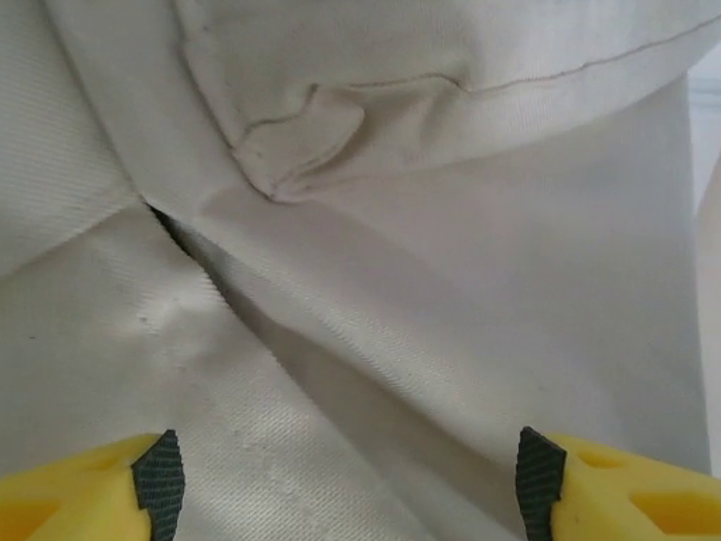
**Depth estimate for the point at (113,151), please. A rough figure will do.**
approx. 0.11 metres

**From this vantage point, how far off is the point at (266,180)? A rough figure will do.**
approx. 0.13 metres

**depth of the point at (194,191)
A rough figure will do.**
approx. 0.12 metres

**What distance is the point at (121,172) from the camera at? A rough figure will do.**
approx. 0.12 metres

